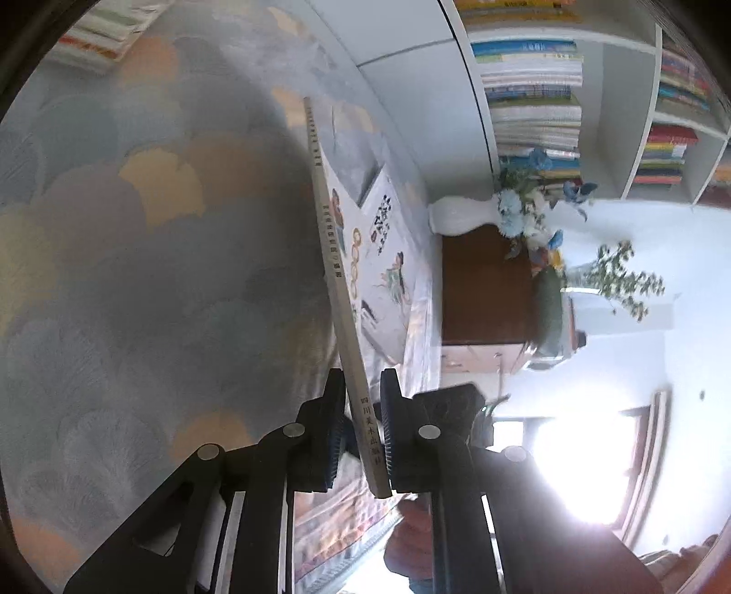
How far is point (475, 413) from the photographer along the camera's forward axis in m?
0.243

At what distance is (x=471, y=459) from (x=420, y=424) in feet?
0.076

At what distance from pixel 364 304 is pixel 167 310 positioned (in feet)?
0.633

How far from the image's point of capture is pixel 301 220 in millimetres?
202

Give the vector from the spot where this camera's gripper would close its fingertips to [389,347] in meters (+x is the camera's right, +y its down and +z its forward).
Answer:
(0.032, 0.013, 0.194)

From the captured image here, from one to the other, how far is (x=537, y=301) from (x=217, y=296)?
26.73 inches

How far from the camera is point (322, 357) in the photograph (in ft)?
0.716

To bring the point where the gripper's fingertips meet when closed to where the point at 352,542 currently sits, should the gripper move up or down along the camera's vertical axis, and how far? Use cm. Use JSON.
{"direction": "down", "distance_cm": 23.2}

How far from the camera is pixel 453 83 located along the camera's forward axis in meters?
0.346

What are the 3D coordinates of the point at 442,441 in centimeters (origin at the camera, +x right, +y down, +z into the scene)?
(2.3, 3.9, 7.1)

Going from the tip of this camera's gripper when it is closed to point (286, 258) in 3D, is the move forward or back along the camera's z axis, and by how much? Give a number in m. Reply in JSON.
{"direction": "forward", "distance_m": 0.056}

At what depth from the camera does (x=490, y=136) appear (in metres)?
0.447

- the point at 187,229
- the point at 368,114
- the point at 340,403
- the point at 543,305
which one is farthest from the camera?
the point at 543,305

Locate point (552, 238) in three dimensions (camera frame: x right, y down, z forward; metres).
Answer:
(0.448, -0.159, 0.540)

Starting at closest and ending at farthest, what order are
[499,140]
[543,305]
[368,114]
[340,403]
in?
[340,403] < [368,114] < [499,140] < [543,305]

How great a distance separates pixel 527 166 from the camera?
513 mm

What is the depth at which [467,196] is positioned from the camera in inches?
24.87

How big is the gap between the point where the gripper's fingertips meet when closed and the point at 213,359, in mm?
78

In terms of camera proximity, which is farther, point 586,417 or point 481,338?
point 586,417

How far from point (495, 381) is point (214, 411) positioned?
6.131 feet

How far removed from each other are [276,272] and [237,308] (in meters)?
0.041

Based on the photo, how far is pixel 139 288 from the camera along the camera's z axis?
0.313 feet

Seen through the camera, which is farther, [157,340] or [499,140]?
[499,140]

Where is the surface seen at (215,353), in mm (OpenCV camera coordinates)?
(-78, 25, 133)

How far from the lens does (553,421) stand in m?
1.442

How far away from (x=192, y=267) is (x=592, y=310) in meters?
2.001
